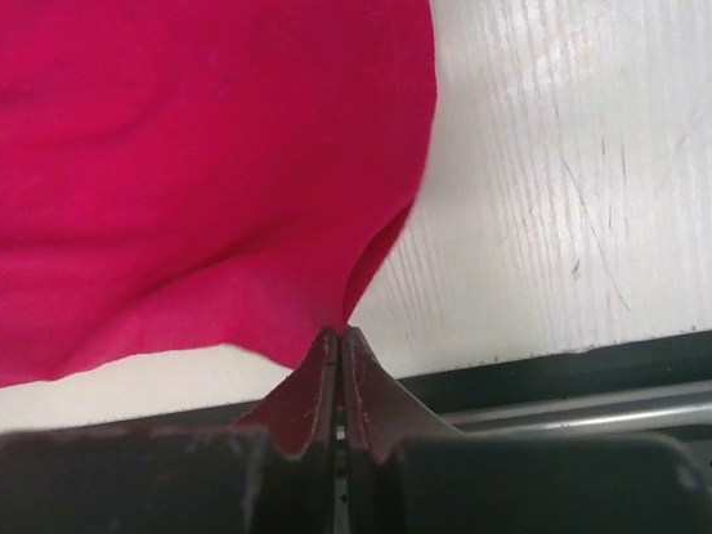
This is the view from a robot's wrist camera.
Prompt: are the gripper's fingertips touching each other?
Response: yes, the two tips meet in the middle.

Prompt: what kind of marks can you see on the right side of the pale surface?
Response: fine lines and a few dark scratches

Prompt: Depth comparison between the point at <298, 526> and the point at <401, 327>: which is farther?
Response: point at <401, 327>

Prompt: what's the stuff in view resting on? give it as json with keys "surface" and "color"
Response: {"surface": "flat tabletop or board", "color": "white"}

